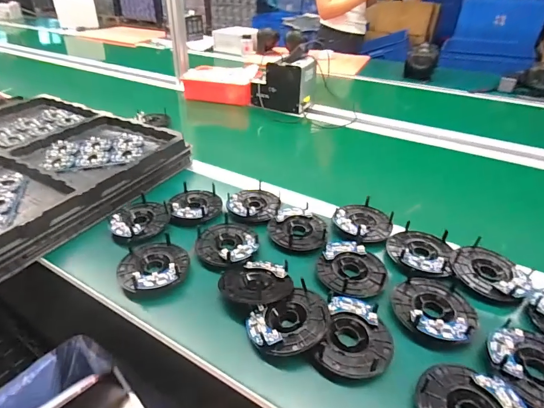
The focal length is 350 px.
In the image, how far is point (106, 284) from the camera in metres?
0.546

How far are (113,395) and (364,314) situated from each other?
376mm

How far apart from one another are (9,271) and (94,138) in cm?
39.0

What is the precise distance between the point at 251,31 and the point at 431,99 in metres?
0.981

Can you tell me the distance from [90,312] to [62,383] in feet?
0.447

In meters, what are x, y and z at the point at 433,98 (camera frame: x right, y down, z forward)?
(0.817, -0.535, 1.804)

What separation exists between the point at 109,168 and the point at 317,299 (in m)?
0.514

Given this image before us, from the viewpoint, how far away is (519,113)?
4.830 ft

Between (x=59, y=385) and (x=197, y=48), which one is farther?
(x=197, y=48)

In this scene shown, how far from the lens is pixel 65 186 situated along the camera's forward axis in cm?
59.9

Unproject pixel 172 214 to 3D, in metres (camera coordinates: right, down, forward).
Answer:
(-0.176, 0.019, 0.607)

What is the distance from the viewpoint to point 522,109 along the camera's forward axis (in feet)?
4.793

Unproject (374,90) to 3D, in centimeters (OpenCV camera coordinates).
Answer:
(59.1, -65.8, 204.4)

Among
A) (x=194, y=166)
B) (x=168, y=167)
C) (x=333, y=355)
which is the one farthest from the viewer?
(x=194, y=166)

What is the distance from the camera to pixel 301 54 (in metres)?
1.081

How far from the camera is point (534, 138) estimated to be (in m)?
1.464

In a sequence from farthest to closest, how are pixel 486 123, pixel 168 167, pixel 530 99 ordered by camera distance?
pixel 486 123, pixel 530 99, pixel 168 167

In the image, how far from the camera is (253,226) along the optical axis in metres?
0.599

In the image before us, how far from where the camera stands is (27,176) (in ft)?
2.143

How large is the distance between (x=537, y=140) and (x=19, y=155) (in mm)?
1779

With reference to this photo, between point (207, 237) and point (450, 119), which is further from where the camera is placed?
point (450, 119)

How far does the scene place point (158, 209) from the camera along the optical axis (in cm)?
61.6
